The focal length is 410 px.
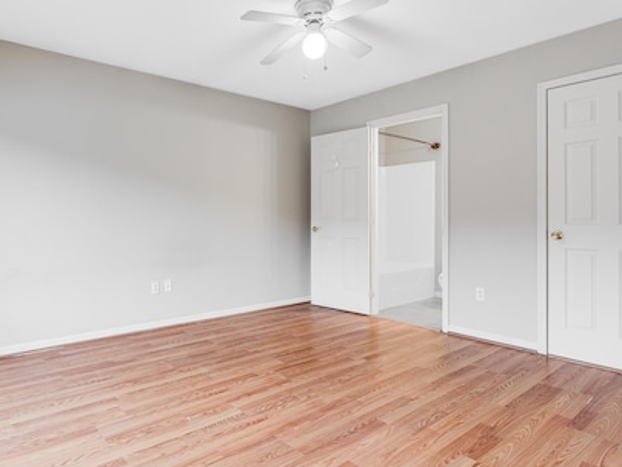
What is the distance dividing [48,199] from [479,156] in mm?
3634

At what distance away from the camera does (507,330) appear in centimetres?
370

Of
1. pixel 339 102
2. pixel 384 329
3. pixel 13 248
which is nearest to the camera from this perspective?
pixel 13 248

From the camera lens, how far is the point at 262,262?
464cm

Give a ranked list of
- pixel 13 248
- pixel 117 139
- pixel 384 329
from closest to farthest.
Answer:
pixel 13 248 < pixel 117 139 < pixel 384 329

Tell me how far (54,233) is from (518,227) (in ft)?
12.3

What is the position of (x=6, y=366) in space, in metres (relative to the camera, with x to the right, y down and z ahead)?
(-2.16, 0.94, 2.59)

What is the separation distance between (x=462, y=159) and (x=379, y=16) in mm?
1602

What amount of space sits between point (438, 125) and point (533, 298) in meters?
3.10

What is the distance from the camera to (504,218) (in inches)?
145

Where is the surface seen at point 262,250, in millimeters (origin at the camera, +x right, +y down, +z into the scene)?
(-589, 188, 4635)

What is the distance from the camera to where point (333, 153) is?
476 cm

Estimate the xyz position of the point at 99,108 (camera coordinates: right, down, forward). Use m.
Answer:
(-1.84, -1.08, 3.24)

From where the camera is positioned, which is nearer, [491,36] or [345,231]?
[491,36]

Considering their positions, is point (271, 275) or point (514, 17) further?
point (271, 275)

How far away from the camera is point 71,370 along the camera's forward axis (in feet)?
8.54

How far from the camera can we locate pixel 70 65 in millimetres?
3047

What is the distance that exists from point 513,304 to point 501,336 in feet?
0.96

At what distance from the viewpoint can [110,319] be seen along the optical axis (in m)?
3.35

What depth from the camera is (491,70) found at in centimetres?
369

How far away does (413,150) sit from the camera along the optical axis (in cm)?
608

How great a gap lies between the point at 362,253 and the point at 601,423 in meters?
2.45

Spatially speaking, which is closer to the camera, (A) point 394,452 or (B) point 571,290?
(A) point 394,452
